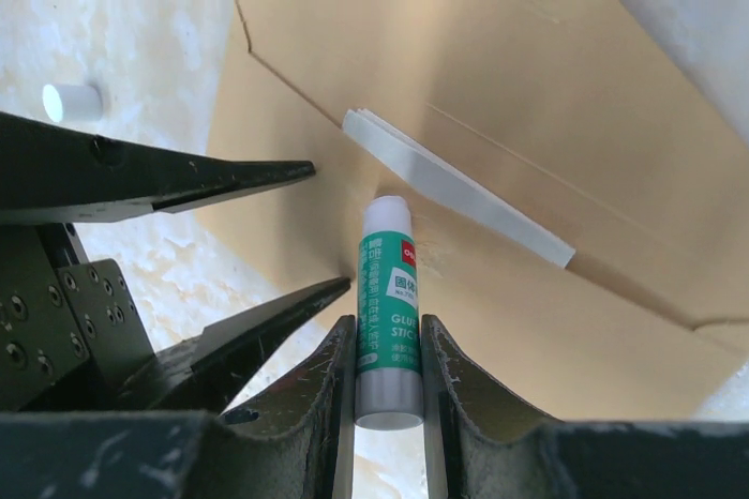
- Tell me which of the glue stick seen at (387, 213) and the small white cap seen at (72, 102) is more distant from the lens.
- the small white cap
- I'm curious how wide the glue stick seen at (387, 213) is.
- 0.018 m
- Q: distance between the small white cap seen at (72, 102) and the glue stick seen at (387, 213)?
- 0.206 m
